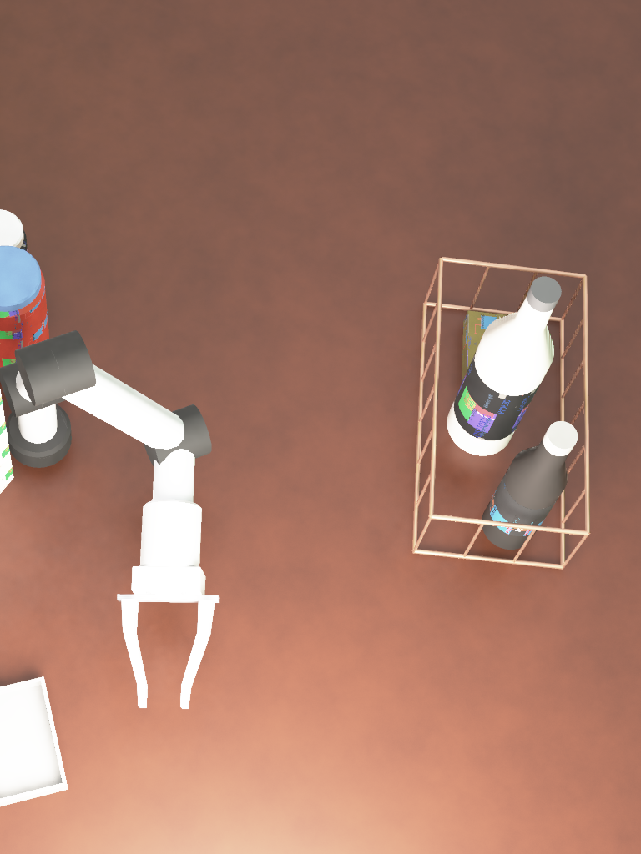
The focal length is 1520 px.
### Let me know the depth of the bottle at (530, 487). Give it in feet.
5.0 ft

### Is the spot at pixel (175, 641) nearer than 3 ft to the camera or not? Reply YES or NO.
NO

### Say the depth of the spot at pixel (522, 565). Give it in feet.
5.4 ft

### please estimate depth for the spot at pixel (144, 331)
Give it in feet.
5.7 ft

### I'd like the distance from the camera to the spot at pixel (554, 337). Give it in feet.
5.9 ft

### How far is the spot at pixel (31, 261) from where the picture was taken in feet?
5.2 ft

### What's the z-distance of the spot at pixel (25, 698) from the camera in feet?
5.0 ft

